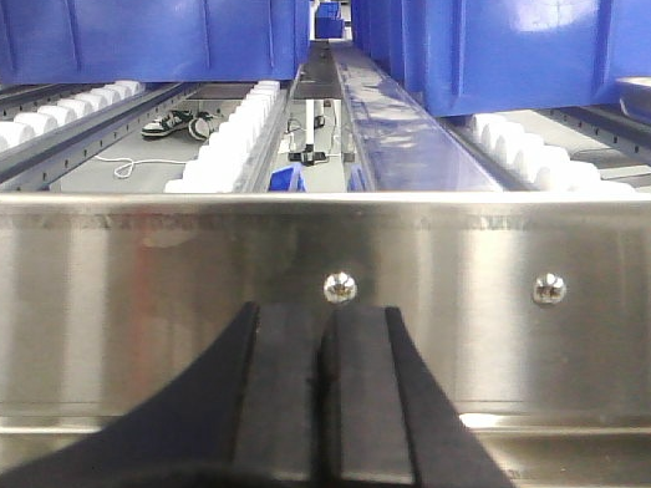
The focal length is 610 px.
From the camera's viewpoint, the farther of the point at x=11, y=249 and the point at x=77, y=80 is the point at x=77, y=80.
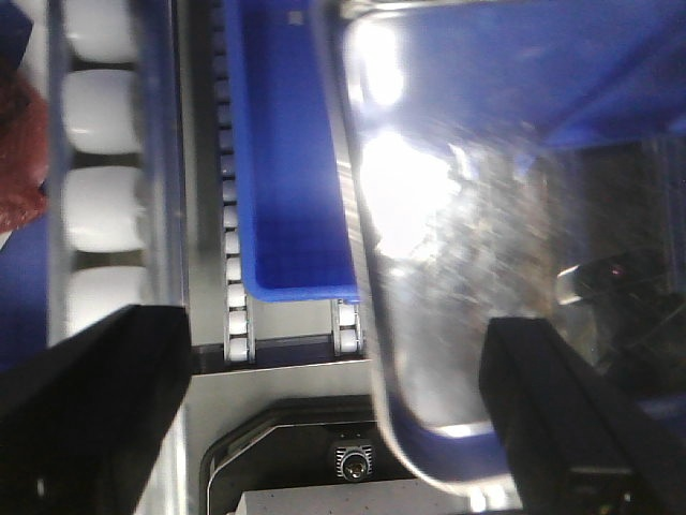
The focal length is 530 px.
From the camera's viewpoint, the farther of the point at x=94, y=424 and the point at x=415, y=315 is the point at x=415, y=315.
